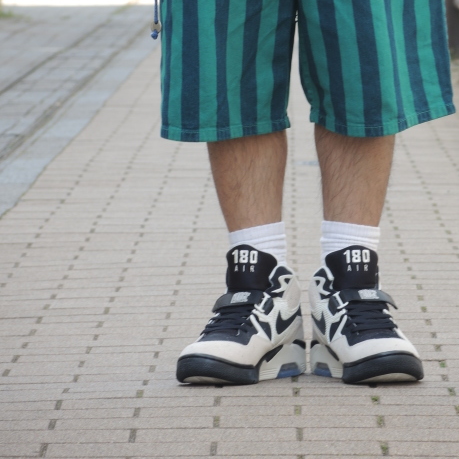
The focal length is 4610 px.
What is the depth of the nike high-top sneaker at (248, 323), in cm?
640.0
